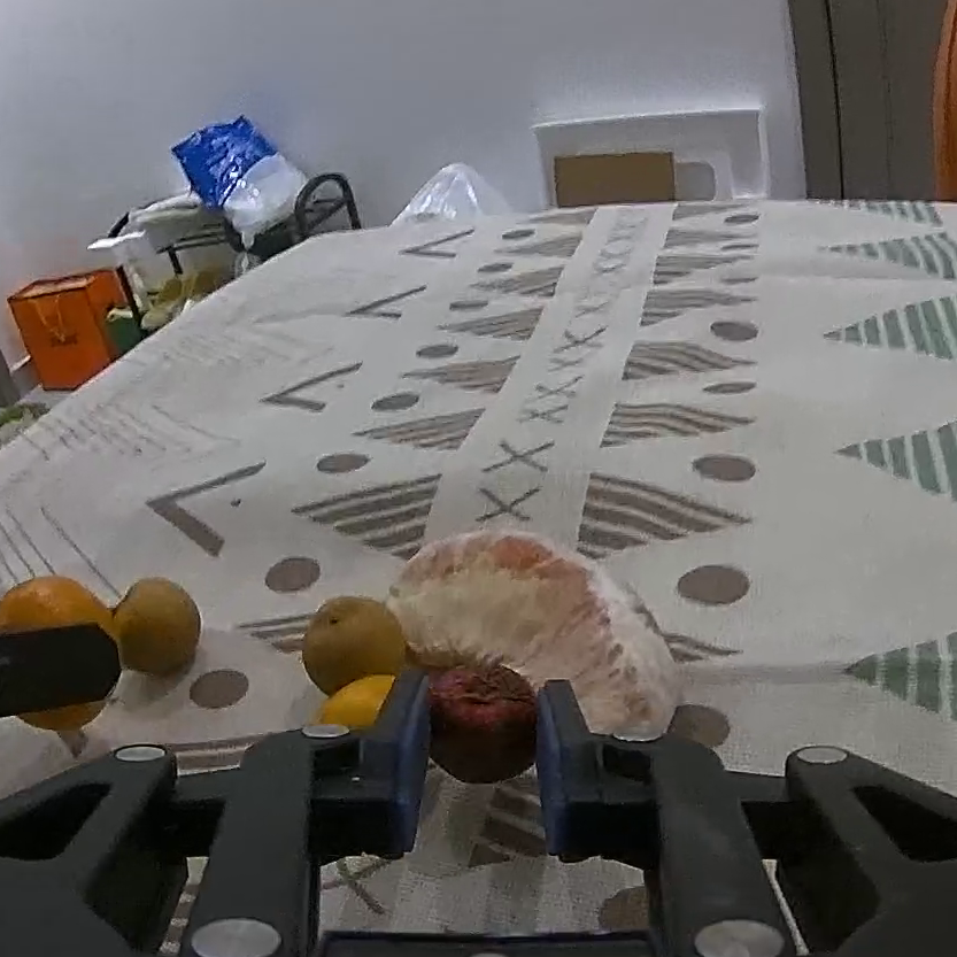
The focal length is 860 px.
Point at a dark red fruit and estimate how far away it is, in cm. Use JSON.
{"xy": [480, 714], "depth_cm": 13.1}
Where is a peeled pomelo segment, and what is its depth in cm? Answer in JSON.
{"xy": [512, 600], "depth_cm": 20.7}
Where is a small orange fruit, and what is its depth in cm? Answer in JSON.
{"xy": [47, 600], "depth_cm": 18.9}
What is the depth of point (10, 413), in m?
2.39
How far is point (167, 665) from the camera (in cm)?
22.6
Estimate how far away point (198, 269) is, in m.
1.96
